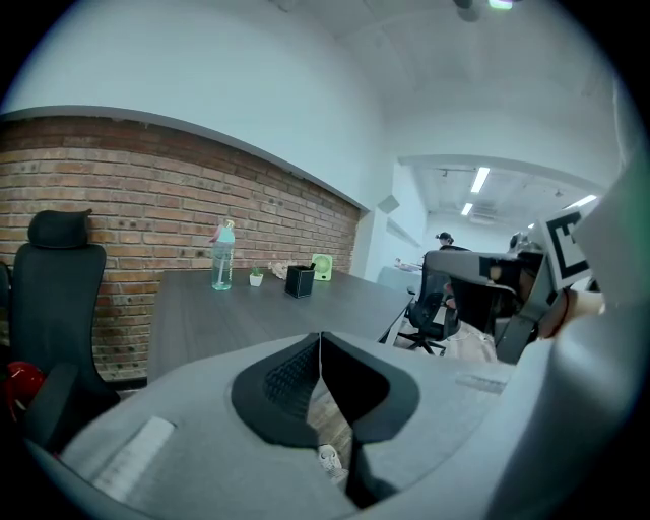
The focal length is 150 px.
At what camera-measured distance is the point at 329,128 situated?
95.4cm

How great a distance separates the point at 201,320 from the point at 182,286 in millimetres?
270

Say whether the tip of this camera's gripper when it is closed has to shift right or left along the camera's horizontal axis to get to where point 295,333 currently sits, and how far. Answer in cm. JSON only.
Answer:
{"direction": "left", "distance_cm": 8.5}

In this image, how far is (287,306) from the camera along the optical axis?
53.8 cm

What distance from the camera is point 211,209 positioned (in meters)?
0.680

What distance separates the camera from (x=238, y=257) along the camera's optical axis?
843 millimetres

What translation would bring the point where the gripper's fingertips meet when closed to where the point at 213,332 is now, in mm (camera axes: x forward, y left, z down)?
(198, 277, 131)

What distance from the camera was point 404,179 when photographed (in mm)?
2505

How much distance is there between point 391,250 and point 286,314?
8.616 feet

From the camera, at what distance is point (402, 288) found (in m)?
2.103

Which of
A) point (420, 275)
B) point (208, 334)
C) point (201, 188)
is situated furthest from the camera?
point (420, 275)

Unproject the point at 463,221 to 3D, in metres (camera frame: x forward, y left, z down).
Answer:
(4.101, -4.787, -1.228)

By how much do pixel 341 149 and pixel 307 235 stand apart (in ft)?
2.517

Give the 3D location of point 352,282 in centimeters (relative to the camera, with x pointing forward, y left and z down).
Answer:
(101.3, -19.9, 16.9)

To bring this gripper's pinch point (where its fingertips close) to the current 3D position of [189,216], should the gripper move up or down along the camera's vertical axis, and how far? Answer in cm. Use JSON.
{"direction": "up", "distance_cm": 25.6}

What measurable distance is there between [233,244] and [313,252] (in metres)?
0.802

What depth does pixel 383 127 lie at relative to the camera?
1.577 metres

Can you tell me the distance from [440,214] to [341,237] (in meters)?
5.188

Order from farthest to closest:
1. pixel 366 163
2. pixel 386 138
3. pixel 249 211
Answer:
pixel 386 138
pixel 366 163
pixel 249 211

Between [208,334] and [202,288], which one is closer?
[208,334]

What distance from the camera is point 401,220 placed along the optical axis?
264.0 centimetres

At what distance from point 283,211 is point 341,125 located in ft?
2.912

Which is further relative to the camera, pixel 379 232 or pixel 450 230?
pixel 450 230

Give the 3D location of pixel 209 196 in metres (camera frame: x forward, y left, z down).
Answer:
(0.655, 0.584, -0.316)

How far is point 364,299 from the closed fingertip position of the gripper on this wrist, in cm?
68.0

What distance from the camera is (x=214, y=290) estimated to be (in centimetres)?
52.1
